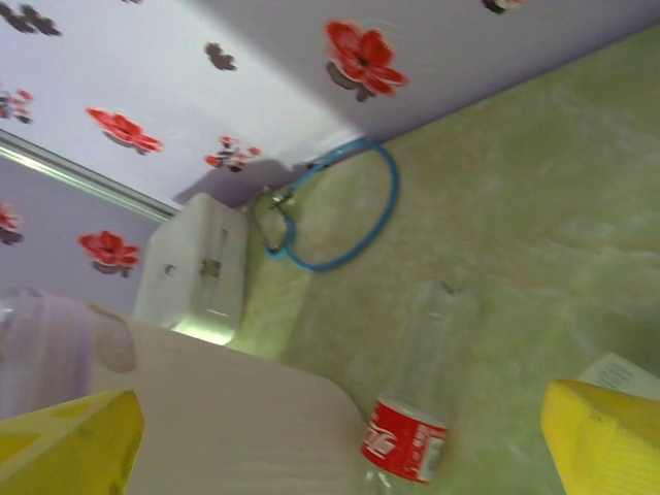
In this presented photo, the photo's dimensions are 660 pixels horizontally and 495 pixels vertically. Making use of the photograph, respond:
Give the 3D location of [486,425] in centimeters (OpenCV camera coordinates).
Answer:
(12.8, 14.8, 33.2)

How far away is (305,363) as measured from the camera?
1.663ft

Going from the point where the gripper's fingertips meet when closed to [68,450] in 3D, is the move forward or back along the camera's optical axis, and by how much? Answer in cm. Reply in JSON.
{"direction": "back", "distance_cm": 2.2}

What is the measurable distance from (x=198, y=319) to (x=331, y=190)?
27.4 cm

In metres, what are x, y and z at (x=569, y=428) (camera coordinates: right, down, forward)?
(0.049, 0.038, 0.083)

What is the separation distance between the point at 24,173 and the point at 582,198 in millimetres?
879

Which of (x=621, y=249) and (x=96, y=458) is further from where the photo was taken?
(x=621, y=249)

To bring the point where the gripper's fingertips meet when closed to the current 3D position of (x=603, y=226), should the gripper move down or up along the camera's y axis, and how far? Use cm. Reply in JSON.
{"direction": "up", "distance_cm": 5.4}

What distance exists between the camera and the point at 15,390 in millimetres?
218

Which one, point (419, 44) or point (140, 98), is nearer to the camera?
point (419, 44)

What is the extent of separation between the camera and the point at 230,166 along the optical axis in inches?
27.78

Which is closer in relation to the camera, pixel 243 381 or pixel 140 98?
pixel 243 381

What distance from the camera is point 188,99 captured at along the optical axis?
566mm

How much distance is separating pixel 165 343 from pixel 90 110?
49.3 centimetres

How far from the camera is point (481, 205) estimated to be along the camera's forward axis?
41.4 centimetres

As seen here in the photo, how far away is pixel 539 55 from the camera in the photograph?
0.42 m

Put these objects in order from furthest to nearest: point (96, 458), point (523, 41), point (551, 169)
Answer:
1. point (523, 41)
2. point (551, 169)
3. point (96, 458)

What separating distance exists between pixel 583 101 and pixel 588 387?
38.4 centimetres

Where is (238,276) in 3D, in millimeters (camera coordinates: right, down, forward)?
(-154, 47, 656)

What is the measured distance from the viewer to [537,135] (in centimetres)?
39.7

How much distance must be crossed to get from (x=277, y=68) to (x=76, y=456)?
19.40 inches

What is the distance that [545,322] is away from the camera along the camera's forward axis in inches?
13.00

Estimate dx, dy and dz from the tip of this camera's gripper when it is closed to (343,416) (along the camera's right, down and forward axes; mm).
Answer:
(9, 131, 306)

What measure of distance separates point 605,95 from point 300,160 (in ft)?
1.39

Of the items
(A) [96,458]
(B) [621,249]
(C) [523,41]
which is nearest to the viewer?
(A) [96,458]

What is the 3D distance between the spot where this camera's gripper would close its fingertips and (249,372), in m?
0.28

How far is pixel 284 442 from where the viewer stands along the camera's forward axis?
1.068 feet
